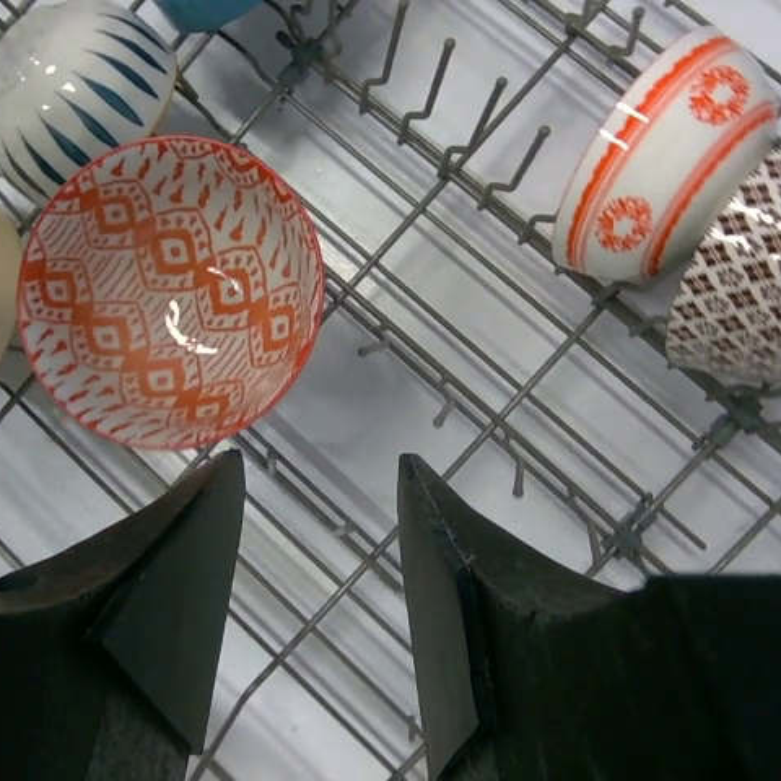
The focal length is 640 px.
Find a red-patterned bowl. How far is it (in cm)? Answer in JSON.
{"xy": [173, 293], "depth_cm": 28.2}
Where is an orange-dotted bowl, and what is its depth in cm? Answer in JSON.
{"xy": [661, 150], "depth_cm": 24.2}
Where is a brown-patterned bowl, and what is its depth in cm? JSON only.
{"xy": [767, 262], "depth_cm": 23.7}
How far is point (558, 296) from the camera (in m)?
0.35
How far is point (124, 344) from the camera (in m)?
0.28
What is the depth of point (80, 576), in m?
0.08
